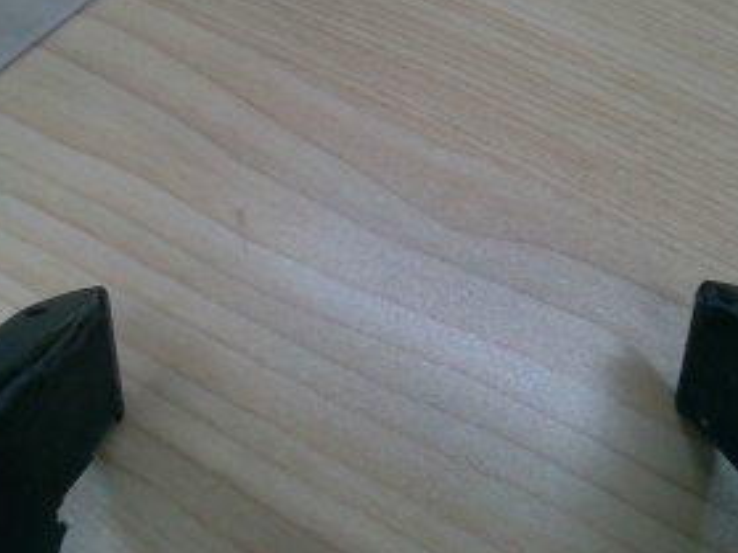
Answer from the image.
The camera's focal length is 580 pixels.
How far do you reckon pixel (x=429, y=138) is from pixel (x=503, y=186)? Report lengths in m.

Looks like 0.019 metres.

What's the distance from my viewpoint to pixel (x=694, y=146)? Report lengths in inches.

Depth: 4.8 inches.

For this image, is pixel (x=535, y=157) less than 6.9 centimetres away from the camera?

no

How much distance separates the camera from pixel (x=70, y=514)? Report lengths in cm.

The camera is 8.7 centimetres from pixel (x=70, y=514).

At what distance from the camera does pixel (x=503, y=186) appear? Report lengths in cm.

That's 11.6 centimetres.

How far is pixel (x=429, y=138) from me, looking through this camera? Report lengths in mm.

Approximately 121 millimetres.

